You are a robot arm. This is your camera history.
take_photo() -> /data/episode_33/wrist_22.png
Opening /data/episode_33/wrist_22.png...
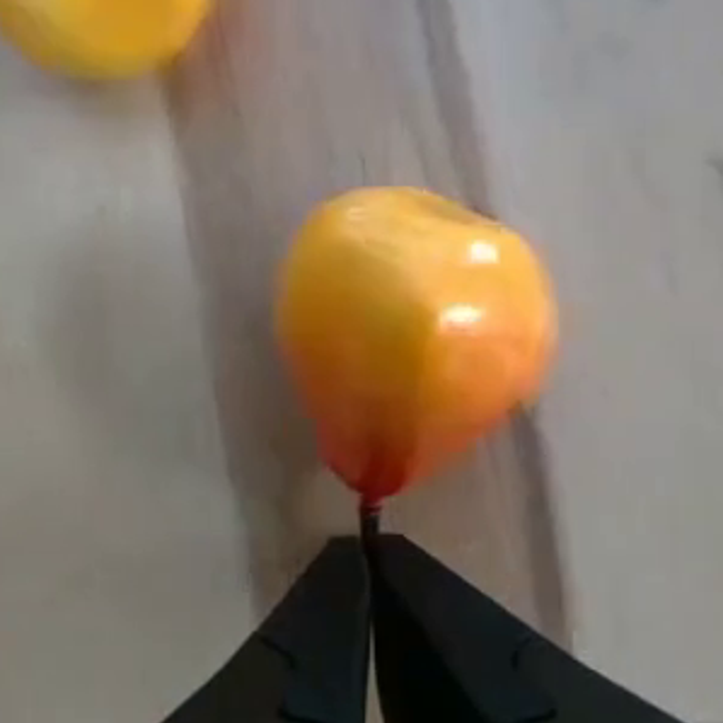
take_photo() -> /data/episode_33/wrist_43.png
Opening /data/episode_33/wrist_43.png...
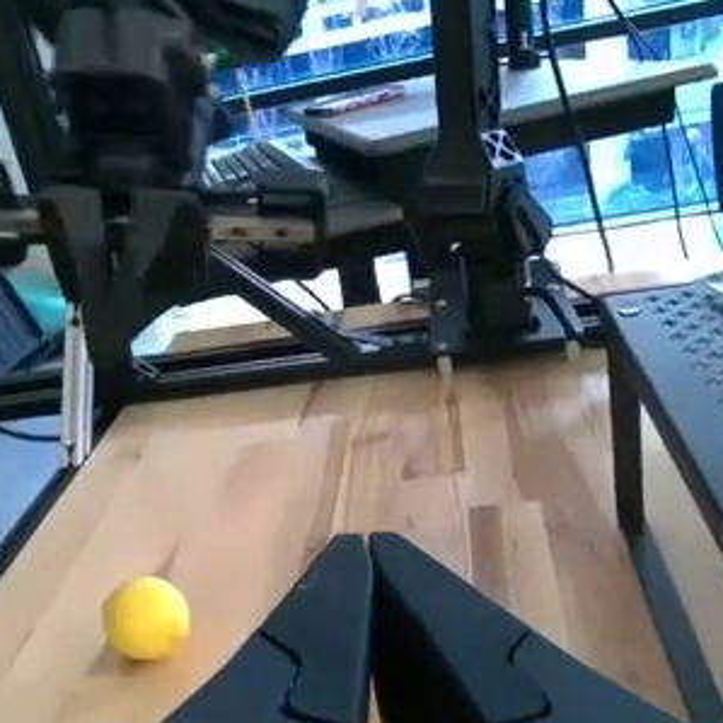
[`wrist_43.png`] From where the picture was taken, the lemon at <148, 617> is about 41.5 cm away.
